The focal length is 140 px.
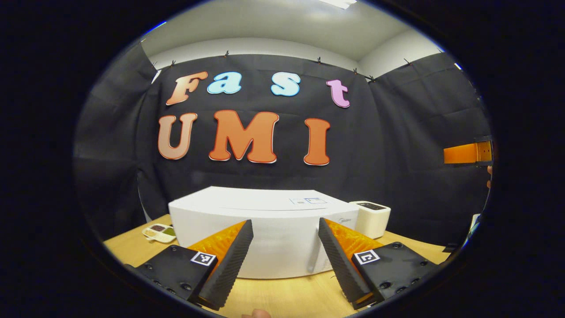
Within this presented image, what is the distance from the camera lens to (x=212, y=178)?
0.70 m

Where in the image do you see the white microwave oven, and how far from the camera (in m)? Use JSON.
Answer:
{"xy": [265, 230], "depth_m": 0.215}

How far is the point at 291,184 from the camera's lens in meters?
0.75

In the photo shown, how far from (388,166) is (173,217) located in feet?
3.56

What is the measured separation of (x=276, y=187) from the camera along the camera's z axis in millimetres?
744

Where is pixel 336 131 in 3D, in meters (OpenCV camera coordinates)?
(0.334, -0.207, 0.802)

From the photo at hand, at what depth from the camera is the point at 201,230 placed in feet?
0.66

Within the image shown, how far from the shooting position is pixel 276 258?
216 mm

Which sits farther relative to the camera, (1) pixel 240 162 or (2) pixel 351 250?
(1) pixel 240 162

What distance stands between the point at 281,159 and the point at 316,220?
0.54m

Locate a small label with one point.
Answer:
(309, 200)

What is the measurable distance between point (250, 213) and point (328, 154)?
2.178ft

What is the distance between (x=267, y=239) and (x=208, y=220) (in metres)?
0.11

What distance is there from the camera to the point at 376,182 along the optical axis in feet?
2.70

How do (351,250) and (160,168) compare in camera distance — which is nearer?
(351,250)

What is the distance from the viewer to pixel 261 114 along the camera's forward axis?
2.402ft

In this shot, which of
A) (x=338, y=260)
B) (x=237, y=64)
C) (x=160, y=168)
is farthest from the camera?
(x=237, y=64)

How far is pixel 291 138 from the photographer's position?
0.76 meters

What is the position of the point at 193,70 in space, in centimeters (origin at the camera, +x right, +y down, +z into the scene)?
(-66.6, -77.5, 68.9)
